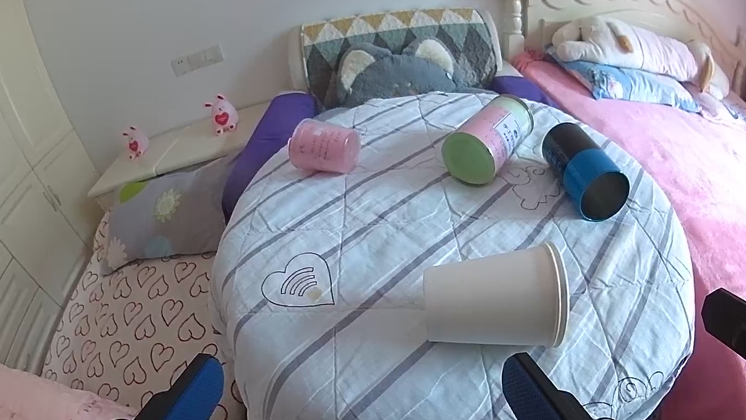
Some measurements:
(1) Pushing the beige paper cup @ column 511, row 297 from its left side in the image, would it travel toward the edge or the middle of the photo?
Solution: the edge
(2) Cropping steadily from the right border, which object starts losing pixels first: the pink jar @ column 317, row 145 or the beige paper cup @ column 511, row 297?
Solution: the beige paper cup
